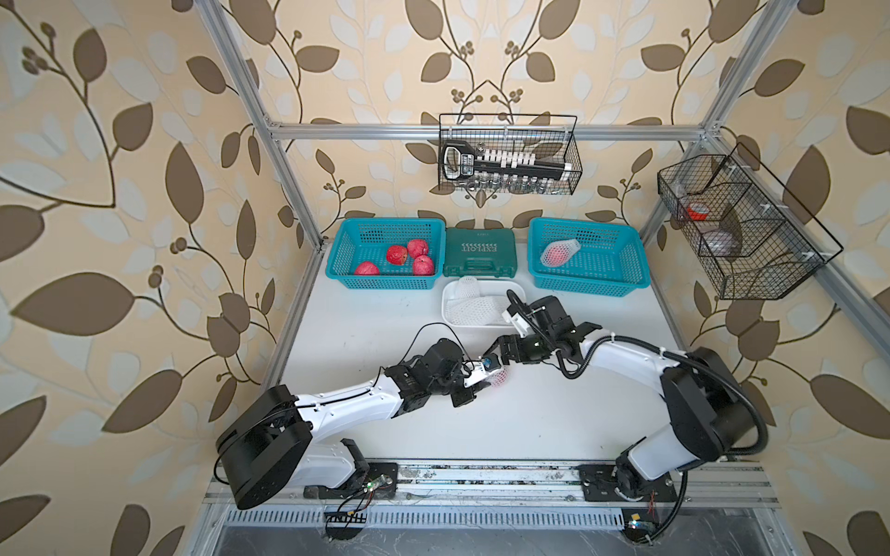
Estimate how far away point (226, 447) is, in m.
0.442
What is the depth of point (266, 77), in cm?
85.1
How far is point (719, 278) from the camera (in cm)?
64.9
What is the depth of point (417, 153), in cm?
100.4
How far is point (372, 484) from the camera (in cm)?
74.0
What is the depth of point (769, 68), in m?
0.765
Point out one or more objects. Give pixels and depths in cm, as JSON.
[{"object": "aluminium base rail", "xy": [381, 484], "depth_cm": 74.1}, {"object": "green plastic tool case", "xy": [468, 252], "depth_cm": 114.0}, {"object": "red object in wire basket", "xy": [698, 211], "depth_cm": 82.3}, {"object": "black white tool in basket", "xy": [487, 167], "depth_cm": 85.9}]
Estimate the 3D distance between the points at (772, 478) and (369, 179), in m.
1.278
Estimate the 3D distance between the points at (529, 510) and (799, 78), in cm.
105.3
